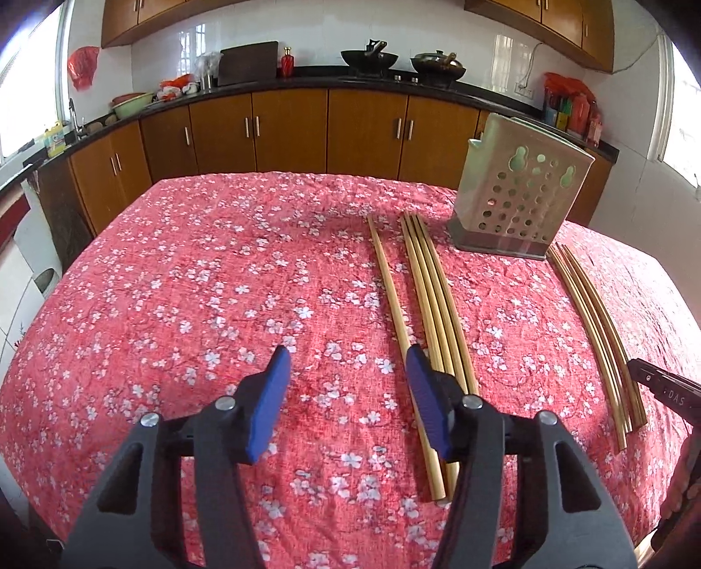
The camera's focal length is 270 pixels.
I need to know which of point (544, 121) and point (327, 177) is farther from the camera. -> Point (544, 121)
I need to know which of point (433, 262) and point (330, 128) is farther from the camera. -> Point (330, 128)
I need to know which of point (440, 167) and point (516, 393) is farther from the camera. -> Point (440, 167)
